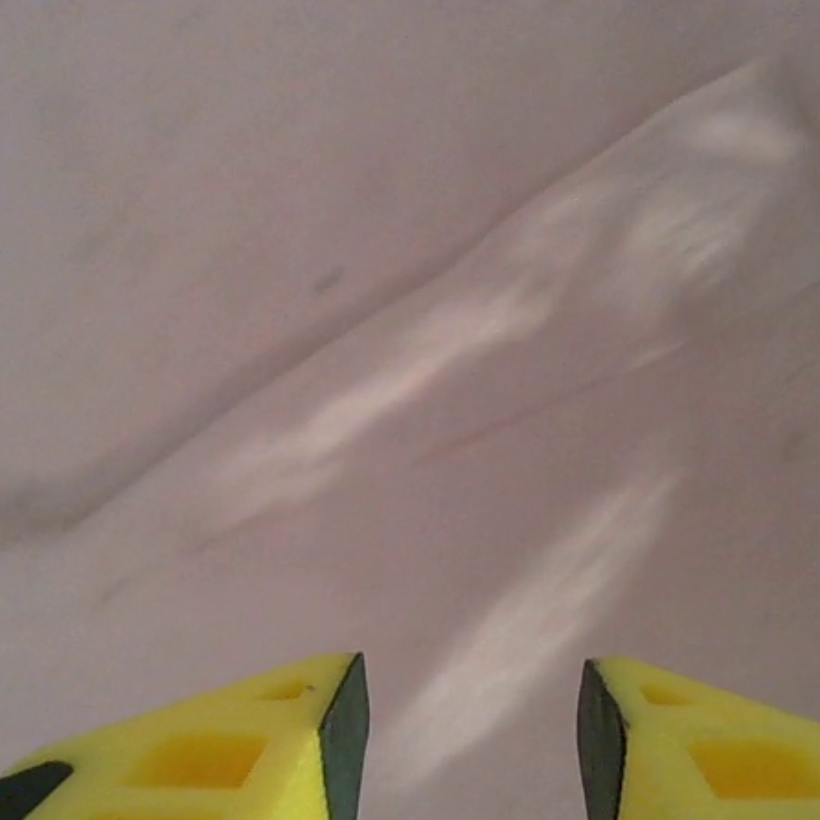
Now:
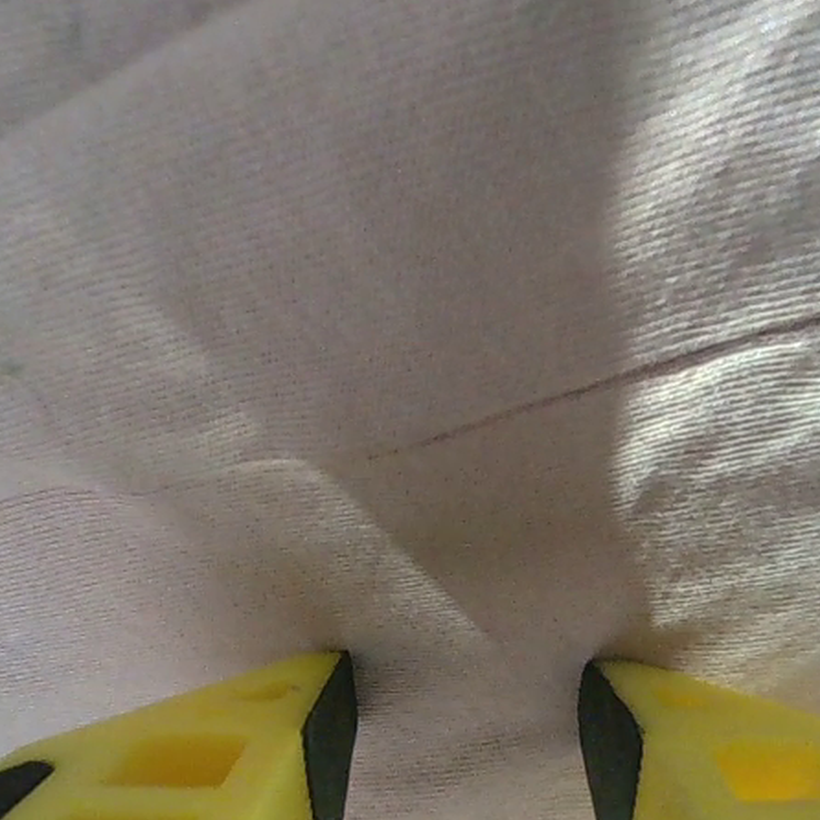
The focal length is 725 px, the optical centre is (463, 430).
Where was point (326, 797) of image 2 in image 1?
on the gripper
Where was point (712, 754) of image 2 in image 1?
on the gripper
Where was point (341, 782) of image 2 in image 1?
on the gripper
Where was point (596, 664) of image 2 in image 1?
on the gripper
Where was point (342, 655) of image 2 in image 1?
on the gripper
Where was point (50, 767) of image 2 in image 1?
on the gripper
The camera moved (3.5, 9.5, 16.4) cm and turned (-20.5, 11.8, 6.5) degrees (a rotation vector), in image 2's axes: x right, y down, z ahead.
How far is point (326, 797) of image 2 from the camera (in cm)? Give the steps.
In image 1: it moves with the camera, so can't triangulate
Depth ≈ 8.0 cm
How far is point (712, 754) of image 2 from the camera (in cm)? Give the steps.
In image 1: it moves with the camera, so can't triangulate
Depth ≈ 6.8 cm
